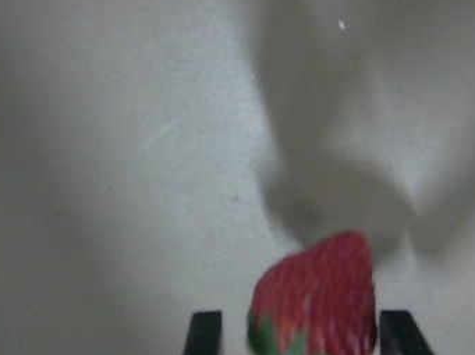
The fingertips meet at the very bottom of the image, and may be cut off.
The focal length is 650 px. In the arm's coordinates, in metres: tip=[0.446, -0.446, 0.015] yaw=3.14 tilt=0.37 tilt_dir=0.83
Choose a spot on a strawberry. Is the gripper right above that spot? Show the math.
Strawberry: at (312, 311)
Spot straight below the gripper: (300, 350)
Error right in the picture ≈ 0.005 m
Error up in the picture ≈ 0.021 m
Picture right, in the arm's axes = (cos(yaw), sin(yaw)) = (cos(3.14), sin(3.14)) = (-1.000, 0.002)
Picture up, in the arm's axes = (-sin(yaw), cos(yaw)) = (-0.002, -1.000)
Move = error right · picture right + error up · picture up = 0.005 · (-1.000, 0.002) + 0.021 · (-0.002, -1.000) = (-0.005, -0.021) m
Goal = tip + move = (0.446, -0.446) + (-0.005, -0.021) = (0.441, -0.467) m
Length of the move = √((-0.005)² + (-0.021)²) = 0.022 m
Lined up (within 0.02 m)? 0.022 ≥ 0.02, so no
